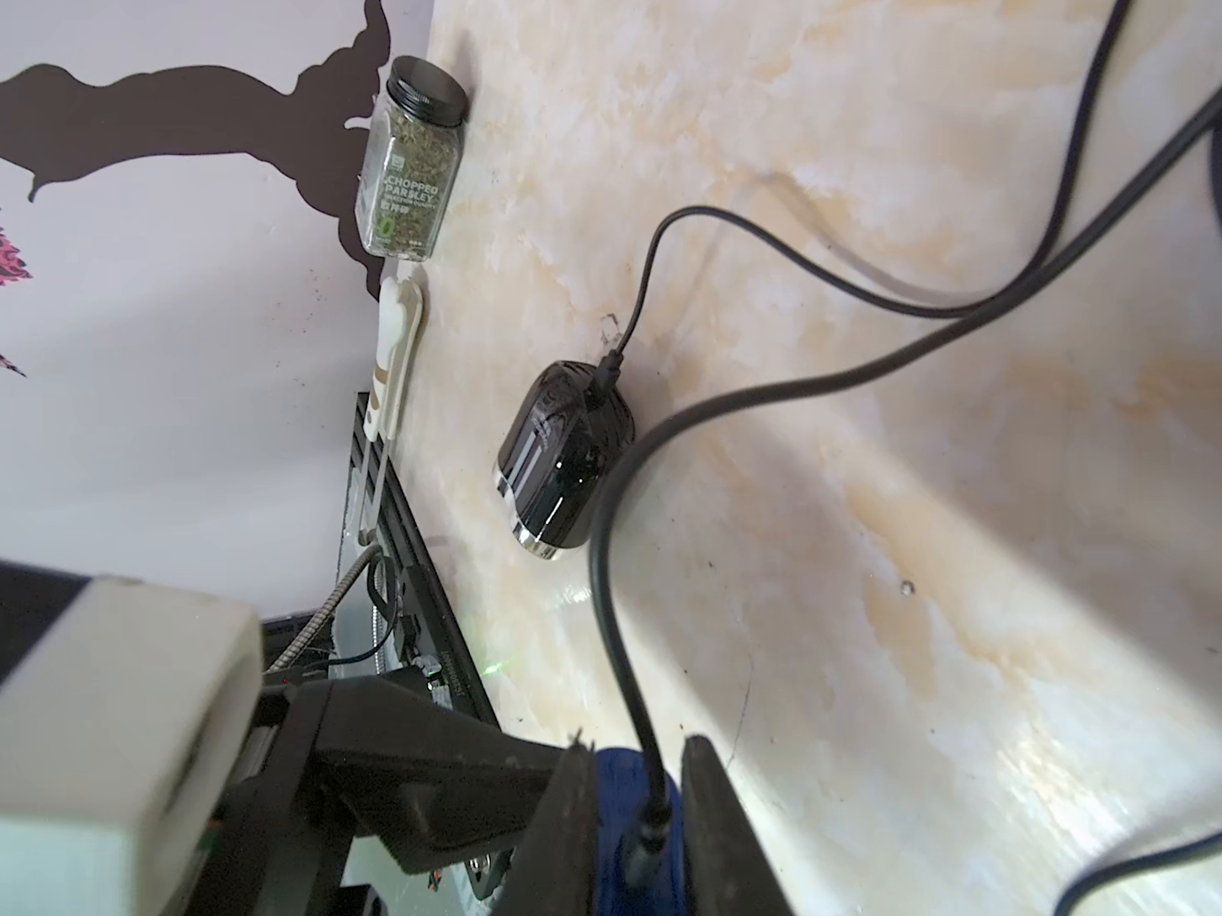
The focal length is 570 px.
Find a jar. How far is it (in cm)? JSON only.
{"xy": [413, 143], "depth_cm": 33.0}
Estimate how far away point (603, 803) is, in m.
0.089
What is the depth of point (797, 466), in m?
0.163
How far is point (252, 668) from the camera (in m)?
0.089
